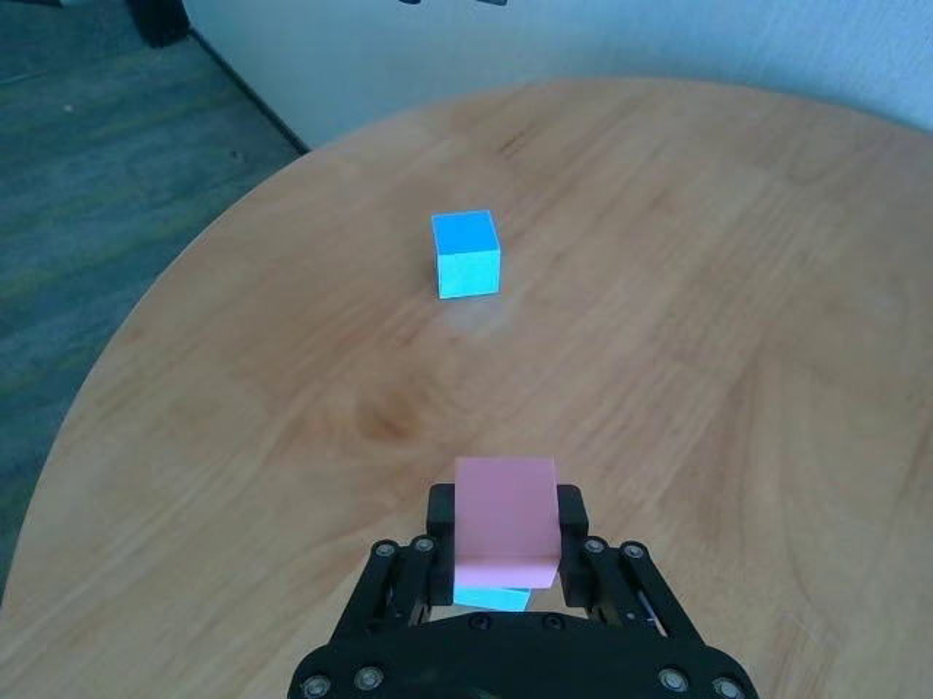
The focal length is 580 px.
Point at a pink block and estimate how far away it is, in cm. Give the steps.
Position in the image: (506, 524)
Opposite edges: (508, 459), (508, 587)
Apparent span = 587 - 459 = 128 px
True span ~ 3.6 cm
Depth = focal length * true span / apparent span = 580 * 3.6 / 128 = 16.3 cm
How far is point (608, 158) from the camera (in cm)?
36.7
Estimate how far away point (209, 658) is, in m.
0.197
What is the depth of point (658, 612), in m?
0.123
